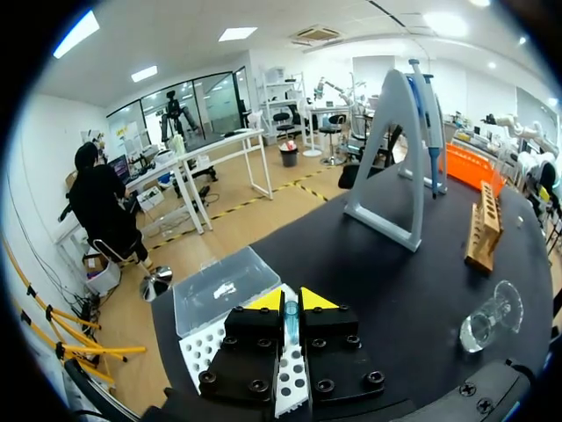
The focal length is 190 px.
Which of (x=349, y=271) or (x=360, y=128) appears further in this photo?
(x=360, y=128)

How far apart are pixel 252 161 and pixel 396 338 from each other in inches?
129.56

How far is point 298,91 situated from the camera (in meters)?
4.001

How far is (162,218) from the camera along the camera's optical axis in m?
1.629

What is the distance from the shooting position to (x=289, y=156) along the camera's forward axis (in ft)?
8.326

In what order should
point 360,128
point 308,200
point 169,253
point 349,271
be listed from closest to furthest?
point 349,271
point 169,253
point 308,200
point 360,128

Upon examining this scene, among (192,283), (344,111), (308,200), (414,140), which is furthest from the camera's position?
(344,111)

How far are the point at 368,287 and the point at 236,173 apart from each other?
282.9 centimetres

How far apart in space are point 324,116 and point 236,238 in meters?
2.630

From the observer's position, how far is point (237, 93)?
4.581m

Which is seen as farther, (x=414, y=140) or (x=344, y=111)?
(x=344, y=111)

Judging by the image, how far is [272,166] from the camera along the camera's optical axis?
2788 mm

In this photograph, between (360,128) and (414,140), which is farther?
(360,128)

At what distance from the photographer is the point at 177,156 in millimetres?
1265

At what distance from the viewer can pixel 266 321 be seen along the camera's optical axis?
0.250 feet

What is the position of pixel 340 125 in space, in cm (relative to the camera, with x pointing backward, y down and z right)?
(-230.6, -132.6, 70.6)

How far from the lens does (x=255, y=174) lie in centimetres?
262.1

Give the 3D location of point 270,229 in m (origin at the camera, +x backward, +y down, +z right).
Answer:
(-1.593, 0.085, -0.169)

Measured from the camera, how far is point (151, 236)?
67.76 inches

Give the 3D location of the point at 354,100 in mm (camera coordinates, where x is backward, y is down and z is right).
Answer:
(-2482, -1965, 1062)

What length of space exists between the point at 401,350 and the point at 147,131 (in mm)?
5919

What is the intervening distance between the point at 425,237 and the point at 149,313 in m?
1.607

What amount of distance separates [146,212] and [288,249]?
9.698 feet
